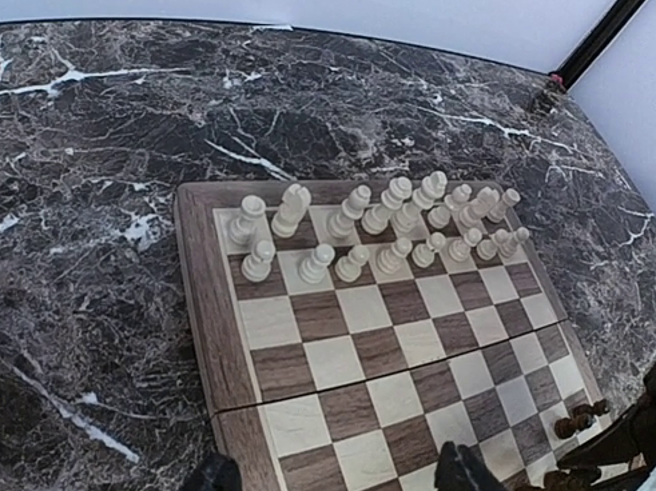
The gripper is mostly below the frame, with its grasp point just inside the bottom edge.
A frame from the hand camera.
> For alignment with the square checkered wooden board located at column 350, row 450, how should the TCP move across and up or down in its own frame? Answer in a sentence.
The gripper should go 0.008 metres right and 0.111 metres down.
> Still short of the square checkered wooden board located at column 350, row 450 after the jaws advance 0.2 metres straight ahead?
No.
